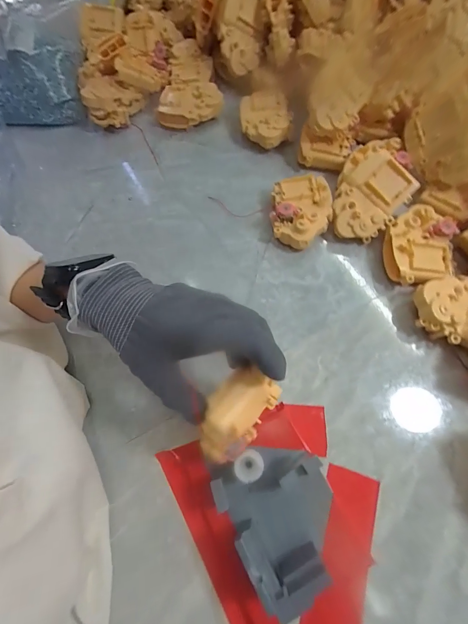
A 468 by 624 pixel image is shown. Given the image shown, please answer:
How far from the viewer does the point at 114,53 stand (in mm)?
436

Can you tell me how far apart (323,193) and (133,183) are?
0.268m

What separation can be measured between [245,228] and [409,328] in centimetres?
23.1

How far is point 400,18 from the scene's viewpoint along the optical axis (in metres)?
0.443

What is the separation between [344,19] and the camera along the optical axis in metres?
0.436

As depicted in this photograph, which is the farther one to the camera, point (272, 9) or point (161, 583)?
point (272, 9)

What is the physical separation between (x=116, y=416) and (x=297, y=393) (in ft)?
0.626

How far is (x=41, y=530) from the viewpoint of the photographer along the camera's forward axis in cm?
18.5

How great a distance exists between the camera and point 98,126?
467mm

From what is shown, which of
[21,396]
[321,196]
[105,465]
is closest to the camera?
[21,396]

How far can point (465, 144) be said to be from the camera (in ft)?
1.079

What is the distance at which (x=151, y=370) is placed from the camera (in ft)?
0.665

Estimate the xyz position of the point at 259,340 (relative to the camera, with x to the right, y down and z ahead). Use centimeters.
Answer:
(1.6, 1.8, 18.6)

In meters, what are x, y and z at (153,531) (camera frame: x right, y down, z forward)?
(-0.074, 0.200, 0.270)

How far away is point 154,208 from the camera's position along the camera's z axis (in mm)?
412

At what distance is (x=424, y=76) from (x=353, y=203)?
0.181 m

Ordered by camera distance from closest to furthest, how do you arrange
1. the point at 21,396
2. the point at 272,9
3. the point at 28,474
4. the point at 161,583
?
the point at 28,474
the point at 21,396
the point at 161,583
the point at 272,9

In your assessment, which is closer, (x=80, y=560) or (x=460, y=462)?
(x=80, y=560)

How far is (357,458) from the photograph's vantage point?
0.283 m

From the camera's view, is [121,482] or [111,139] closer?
[121,482]

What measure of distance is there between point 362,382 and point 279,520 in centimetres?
15.4

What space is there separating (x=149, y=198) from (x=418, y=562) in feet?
1.629

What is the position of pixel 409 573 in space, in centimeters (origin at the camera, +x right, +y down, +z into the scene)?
(14.9, 22.1, 25.0)
